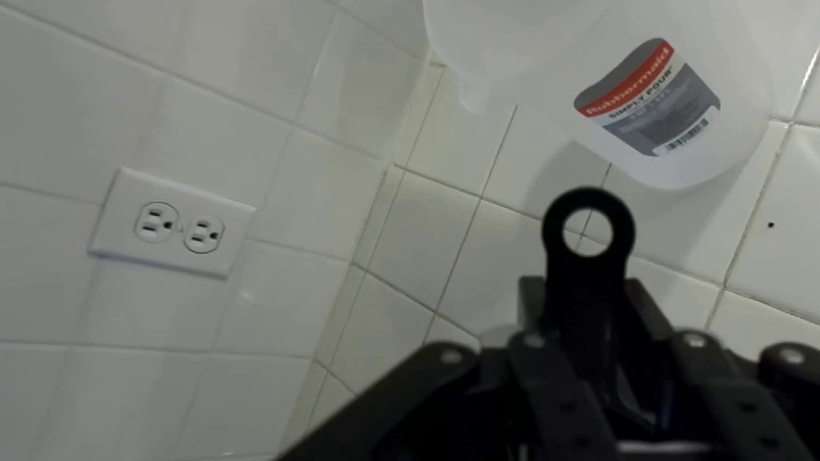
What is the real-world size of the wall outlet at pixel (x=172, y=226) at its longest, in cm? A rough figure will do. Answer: 11cm
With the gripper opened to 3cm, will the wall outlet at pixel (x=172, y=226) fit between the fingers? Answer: no
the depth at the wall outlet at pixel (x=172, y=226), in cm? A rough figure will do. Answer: 47cm
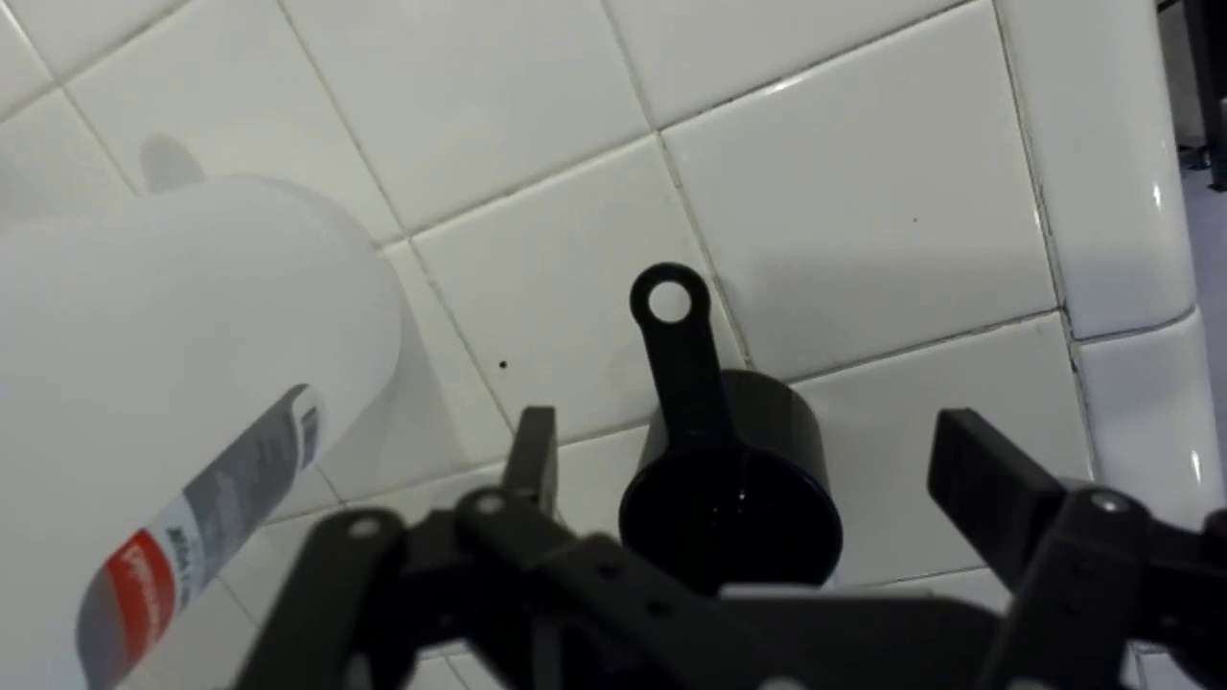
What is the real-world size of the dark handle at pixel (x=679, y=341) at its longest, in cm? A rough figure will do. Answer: 6cm
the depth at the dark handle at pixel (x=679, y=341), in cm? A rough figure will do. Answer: 21cm
